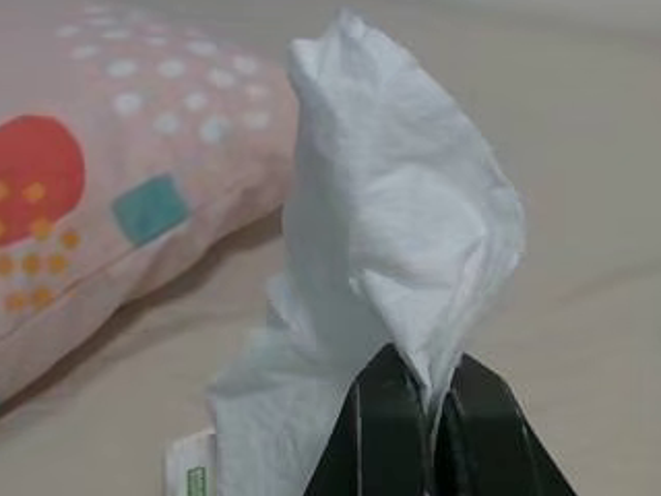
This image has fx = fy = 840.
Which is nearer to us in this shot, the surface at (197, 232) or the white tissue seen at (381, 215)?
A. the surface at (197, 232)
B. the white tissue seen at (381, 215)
B. the white tissue seen at (381, 215)

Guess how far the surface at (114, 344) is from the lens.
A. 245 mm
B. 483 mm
B. 483 mm

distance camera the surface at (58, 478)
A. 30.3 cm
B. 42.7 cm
B. 42.7 cm

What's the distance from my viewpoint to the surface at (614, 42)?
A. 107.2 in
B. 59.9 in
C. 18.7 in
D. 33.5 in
D. 33.5 in

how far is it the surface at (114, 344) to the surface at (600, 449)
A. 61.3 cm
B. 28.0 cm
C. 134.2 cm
B. 28.0 cm

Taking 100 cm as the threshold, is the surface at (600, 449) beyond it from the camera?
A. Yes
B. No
B. No

